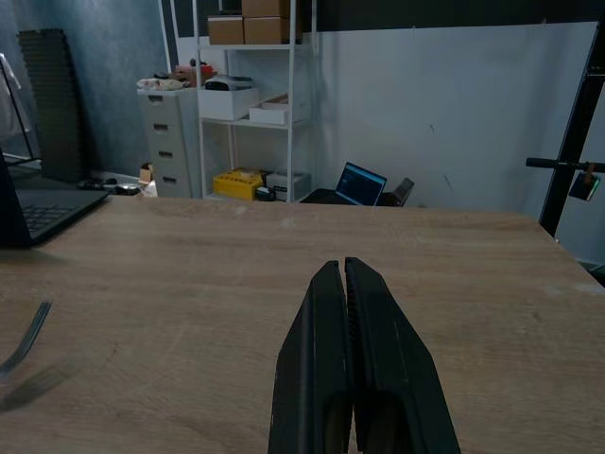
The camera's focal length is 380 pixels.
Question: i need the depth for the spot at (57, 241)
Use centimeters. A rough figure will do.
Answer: 51 centimetres.

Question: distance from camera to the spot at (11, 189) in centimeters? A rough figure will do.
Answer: 46 centimetres.

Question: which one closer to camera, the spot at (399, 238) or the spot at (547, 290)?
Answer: The spot at (547, 290).

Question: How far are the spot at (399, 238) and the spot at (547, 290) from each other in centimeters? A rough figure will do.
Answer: 18 centimetres.

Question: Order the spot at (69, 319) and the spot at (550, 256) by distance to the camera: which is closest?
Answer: The spot at (69, 319).

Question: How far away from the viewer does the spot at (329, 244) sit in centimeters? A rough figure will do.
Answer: 50 centimetres.

